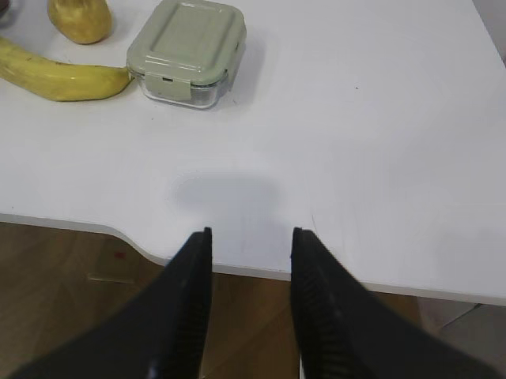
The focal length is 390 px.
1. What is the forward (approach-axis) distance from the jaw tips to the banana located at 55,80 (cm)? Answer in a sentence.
Depth-wise, along the approach, the banana located at 55,80 lies in front of the fingers by 30.3 centimetres.
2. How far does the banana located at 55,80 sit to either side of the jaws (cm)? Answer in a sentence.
To line the gripper up with the banana located at 55,80, it needs to move 19.0 centimetres left.
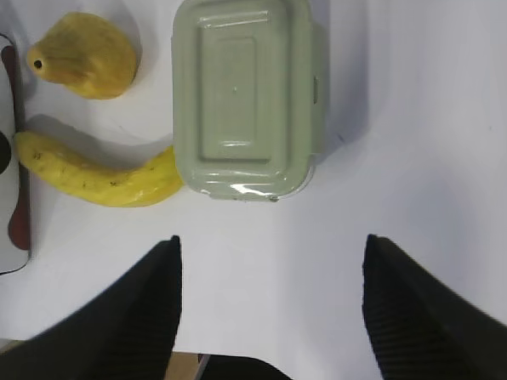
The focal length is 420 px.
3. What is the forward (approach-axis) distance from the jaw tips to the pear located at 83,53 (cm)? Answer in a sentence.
Depth-wise, along the approach, the pear located at 83,53 lies in front of the fingers by 23.3 centimetres.
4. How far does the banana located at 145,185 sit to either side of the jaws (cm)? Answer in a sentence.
To line the gripper up with the banana located at 145,185, it needs to move 9.6 centimetres left.
